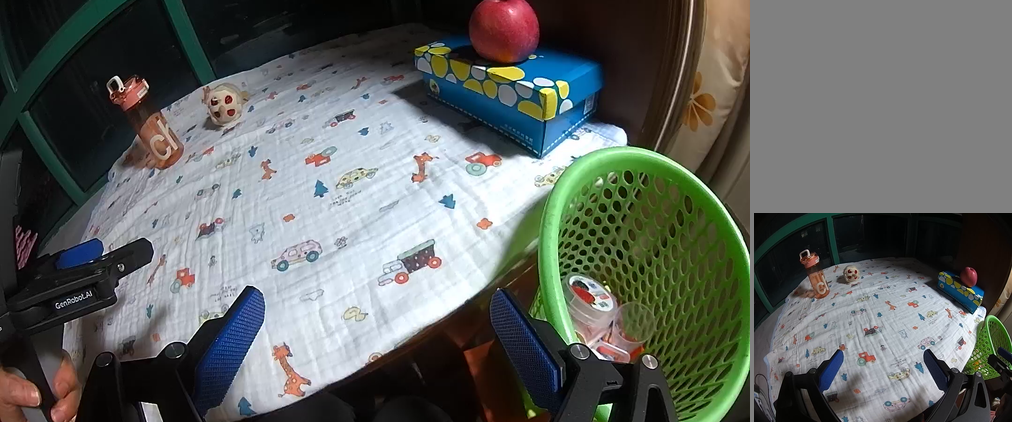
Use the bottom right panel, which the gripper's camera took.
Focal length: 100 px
Comparing the point at (866, 238) and the point at (819, 295), the smaller distance from the camera belongs to the point at (819, 295).
The camera sees the point at (850, 243) at a depth of 459 millimetres.
The distance between the camera and the point at (810, 327) comes out to 284 millimetres.
